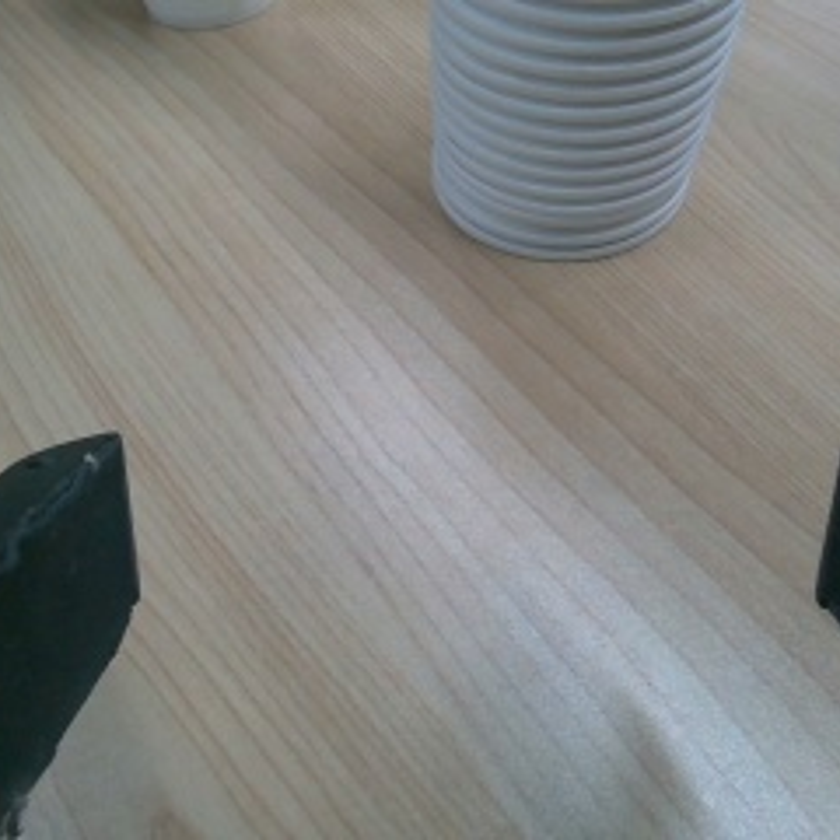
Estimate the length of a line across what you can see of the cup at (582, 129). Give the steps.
True size ~ 6.6 cm
Edge pixels: (435, 129), (705, 129)
Apparent size = 705 - 435 = 270 px
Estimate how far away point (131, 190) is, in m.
0.23
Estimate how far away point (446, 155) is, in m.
0.20
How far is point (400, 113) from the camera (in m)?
0.24
